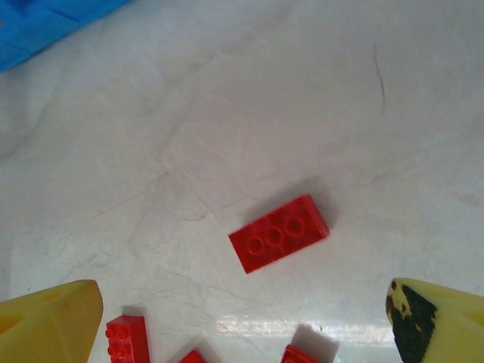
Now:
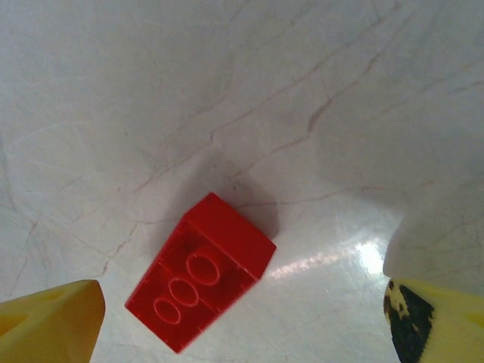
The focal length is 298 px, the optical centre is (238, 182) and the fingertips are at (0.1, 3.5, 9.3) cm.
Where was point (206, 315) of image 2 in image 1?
[278, 254]
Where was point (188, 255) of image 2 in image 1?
[289, 216]
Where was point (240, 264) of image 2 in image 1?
[318, 226]
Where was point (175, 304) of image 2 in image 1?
[263, 242]
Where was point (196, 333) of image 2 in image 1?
[266, 263]
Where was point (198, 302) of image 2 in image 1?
[278, 244]
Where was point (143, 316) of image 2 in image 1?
[237, 245]
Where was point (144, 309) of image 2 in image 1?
[240, 240]
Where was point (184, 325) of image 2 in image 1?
[261, 257]
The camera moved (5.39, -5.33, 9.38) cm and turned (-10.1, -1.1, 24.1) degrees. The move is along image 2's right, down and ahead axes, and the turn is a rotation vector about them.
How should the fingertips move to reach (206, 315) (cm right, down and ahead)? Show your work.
Same point in image 1: (278, 254)
Lens distortion: small
Corrected for the turn = (278, 254) rotated by (10.1, 1.1, -24.1) degrees = (298, 179)
Shift in y = 179 - 315 = -136 px
Pixels from centre = 179 - 182 = -3 px
Depth = (focal length * move down - pixels from centre * move ahead) / shift = (298 * (-5.33) - (-3) * 9.38) / (-136) = (-1588.34 - (-28.14)) / (-136) = -1560.2 / (-136) = 11.5 cm
Right of the camera = (x - centre x) * depth / focal length = (206 - 238) * 11.5 / 298 = -1.2 cm
Down from the camera = (y - centre y) * depth / focal length = (315 - 182) * 11.5 / 298 = 5.1 cm
Offset = (right, down, depth) - fingertips = (-1.2, 5.1, 11.5) - (0.1, 3.5, 9.3) = (-1.3, 1.6, 2.2) cm
Is that point where the fingertips would close? no
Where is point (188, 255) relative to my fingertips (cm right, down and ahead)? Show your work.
Same point in image 1: (289, 216)
Lens distortion: small
Corrected for the turn = (289, 216) rotated by (10.1, 1.1, -24.1) degrees = (293, 140)
Shift in y = 140 - 255 = -115 px
Pixels from centre = 140 - 182 = -42 px
Depth = (focal length * move down - pixels from centre * move ahead) / shift = (298 * (-5.33) - (-42) * 9.38) / (-115) = (-1588.34 - (-393.96)) / (-115) = -1194.38 / (-115) = 10.4 cm
Right of the camera = (x - centre x) * depth / focal length = (188 - 238) * 10.4 / 298 = -1.7 cm
Down from the camera = (y - centre y) * depth / focal length = (255 - 182) * 10.4 / 298 = 2.5 cm
Offset = (right, down, depth) - fingertips = (-1.7, 2.5, 10.4) - (0.1, 3.5, 9.3) = (-1.8, -1.0, 1.1) cm
Is that point where the fingertips would close? maybe
